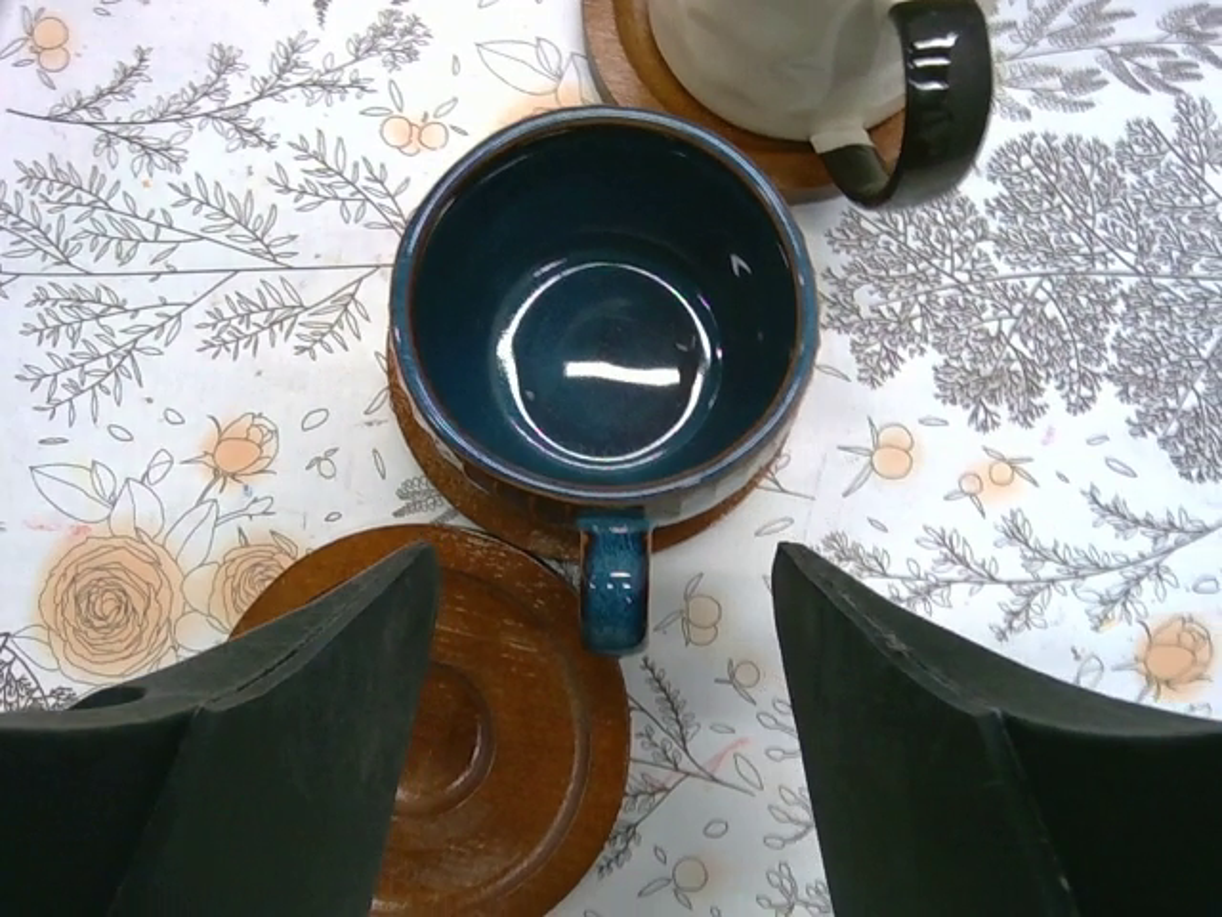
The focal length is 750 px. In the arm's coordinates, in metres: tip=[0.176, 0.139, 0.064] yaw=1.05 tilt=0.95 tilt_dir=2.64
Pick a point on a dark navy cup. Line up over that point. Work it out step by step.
Dark navy cup: at (604, 323)
Spot straight below the gripper: (604, 563)
Error right in the picture ~ -0.002 m
Error up in the picture ~ 0.059 m
Picture right, in the arm's axes = (cos(yaw), sin(yaw)) = (cos(1.05), sin(1.05)) = (0.498, 0.867)
Picture up, in the arm's axes = (-sin(yaw), cos(yaw)) = (-0.867, 0.498)
Move = error right * picture right + error up * picture up = -0.002 * (0.498, 0.867) + 0.059 * (-0.867, 0.498) = (-0.052, 0.028) m
New position = tip + move = (0.176, 0.139) + (-0.052, 0.028) = (0.124, 0.167) m
Distance to move = sqrt((-0.052)**2 + 0.028**2) = 0.059 m
Lined up before the move (within 0.02 m)? 0.059 >= 0.02, so no
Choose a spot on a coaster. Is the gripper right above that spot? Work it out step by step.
Coaster: at (510, 788)
Spot straight below the gripper: (604, 563)
Error right in the picture ~ -0.025 m
Error up in the picture ~ -0.059 m
Picture right, in the arm's axes = (cos(yaw), sin(yaw)) = (cos(1.05), sin(1.05)) = (0.498, 0.867)
Picture up, in the arm's axes = (-sin(yaw), cos(yaw)) = (-0.867, 0.498)
Move = error right * picture right + error up * picture up = -0.025 * (0.498, 0.867) + (-0.059) * (-0.867, 0.498) = (0.039, -0.051) m
New position = tip + move = (0.176, 0.139) + (0.039, -0.051) = (0.215, 0.088) m
Distance to move = sqrt(0.039**2 + (-0.051)**2) = 0.064 m
Lined up (within 0.02 m)? 0.064 >= 0.02, so no
